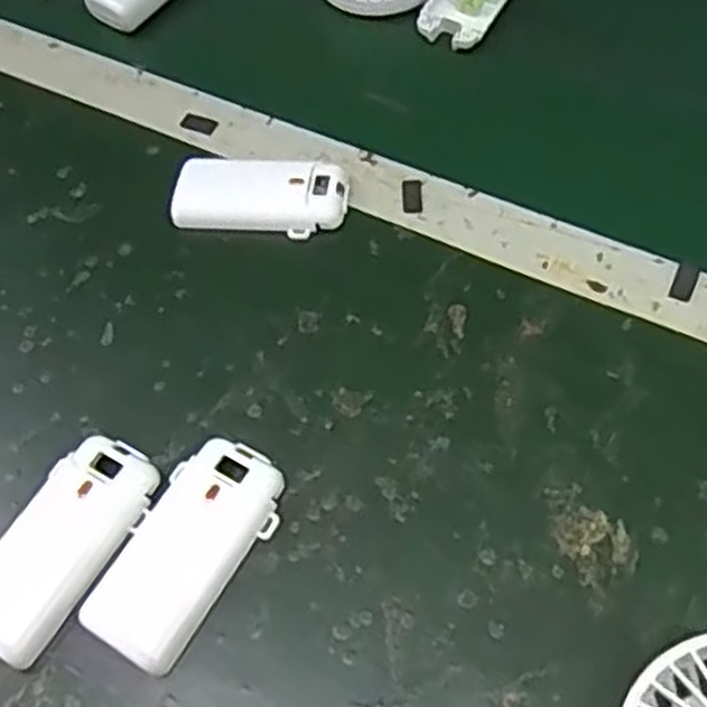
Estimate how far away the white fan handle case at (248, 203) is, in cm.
47.7
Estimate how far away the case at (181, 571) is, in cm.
36.1
